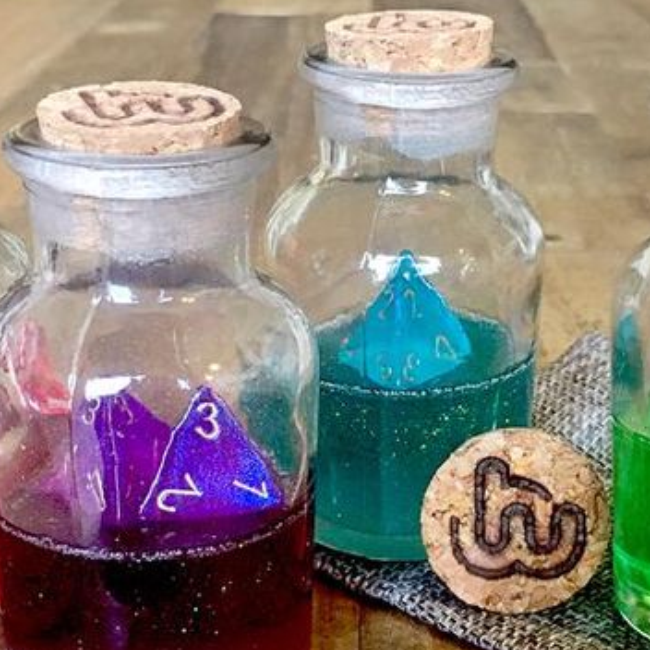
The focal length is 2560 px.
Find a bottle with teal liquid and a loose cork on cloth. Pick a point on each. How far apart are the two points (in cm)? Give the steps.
Bottle with teal liquid: pixel (407, 283), depth ~ 45.0 cm
Loose cork on cloth: pixel (529, 512), depth ~ 41.8 cm
Offset in the image plane ~ 4.3 cm
Depth offset = 45.0 - 41.8 = 3.2 cm
Straight-line distance = sqrt(offset in the image plane**2 + depth offset**2) = sqrt(4.3**2 + 3.2**2) = 5.4 cm
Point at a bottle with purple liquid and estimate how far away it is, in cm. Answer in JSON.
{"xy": [146, 427], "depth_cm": 39.5}
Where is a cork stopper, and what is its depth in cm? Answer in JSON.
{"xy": [139, 117], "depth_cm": 37.6}
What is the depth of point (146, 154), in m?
0.370
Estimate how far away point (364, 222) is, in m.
0.455
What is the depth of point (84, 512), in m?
0.394
